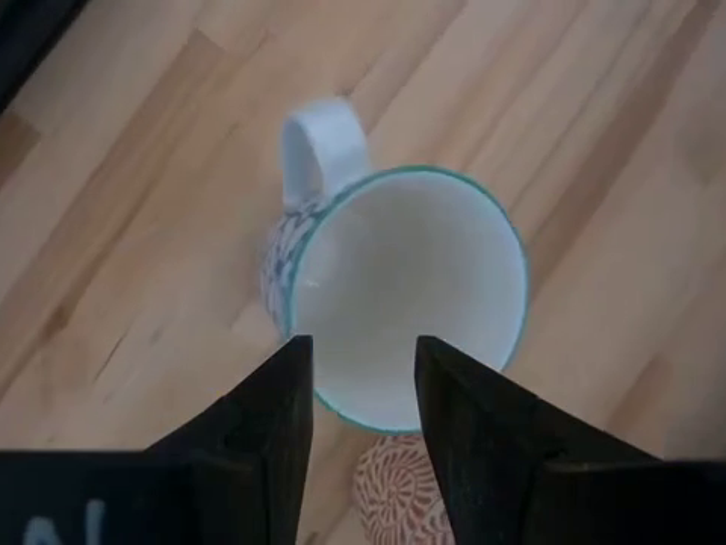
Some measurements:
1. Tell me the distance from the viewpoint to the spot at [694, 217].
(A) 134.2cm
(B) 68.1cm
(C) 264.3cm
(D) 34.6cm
(D) 34.6cm
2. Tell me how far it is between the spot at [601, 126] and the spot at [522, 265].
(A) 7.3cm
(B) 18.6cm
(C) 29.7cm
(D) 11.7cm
(B) 18.6cm
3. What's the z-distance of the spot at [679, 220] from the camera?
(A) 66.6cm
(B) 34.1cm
(B) 34.1cm
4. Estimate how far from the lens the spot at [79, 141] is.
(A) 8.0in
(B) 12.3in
(A) 8.0in
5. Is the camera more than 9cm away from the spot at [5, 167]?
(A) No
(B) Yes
(B) Yes
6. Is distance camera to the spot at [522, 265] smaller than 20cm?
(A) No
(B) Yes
(B) Yes
